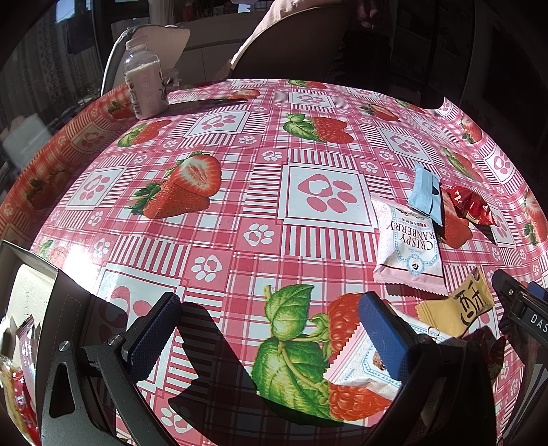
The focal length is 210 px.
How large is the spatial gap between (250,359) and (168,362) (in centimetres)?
4.6

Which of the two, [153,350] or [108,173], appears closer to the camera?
[153,350]

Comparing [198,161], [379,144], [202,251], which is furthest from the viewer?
[379,144]

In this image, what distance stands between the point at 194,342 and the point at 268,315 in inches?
1.71

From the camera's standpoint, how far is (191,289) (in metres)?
0.116

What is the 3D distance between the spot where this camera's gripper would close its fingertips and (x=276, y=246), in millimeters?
27

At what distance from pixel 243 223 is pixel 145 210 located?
0.276 ft

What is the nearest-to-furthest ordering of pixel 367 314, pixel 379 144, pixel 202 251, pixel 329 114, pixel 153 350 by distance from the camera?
pixel 153 350 < pixel 367 314 < pixel 202 251 < pixel 379 144 < pixel 329 114

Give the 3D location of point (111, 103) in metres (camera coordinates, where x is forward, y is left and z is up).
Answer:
(0.284, 0.328, 0.272)

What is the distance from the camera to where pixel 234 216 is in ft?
0.486

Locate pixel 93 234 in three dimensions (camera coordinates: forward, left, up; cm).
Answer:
(13.7, 15.3, 0.0)

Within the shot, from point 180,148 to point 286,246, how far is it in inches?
6.60

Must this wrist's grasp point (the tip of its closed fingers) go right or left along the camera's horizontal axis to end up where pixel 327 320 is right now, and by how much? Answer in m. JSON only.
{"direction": "right", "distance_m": 0.033}

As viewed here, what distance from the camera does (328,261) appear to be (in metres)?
0.127

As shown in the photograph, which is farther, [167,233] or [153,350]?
[167,233]

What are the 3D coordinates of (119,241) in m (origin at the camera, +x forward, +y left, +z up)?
(0.133, 0.115, -0.006)

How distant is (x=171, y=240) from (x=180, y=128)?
0.617 feet

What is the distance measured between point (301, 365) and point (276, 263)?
0.062 m

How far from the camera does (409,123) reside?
281mm

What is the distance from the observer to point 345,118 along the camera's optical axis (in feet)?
0.843

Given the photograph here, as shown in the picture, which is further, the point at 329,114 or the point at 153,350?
the point at 329,114

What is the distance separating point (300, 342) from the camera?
9.9 centimetres

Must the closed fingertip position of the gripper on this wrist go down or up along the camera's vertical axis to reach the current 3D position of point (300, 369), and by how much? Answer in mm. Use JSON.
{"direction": "down", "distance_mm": 34}

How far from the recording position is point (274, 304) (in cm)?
11.2

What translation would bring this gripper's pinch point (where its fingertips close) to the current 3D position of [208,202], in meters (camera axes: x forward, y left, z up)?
(0.025, 0.046, 0.058)

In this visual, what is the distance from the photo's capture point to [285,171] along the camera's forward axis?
178 mm

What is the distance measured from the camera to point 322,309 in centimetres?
10.9
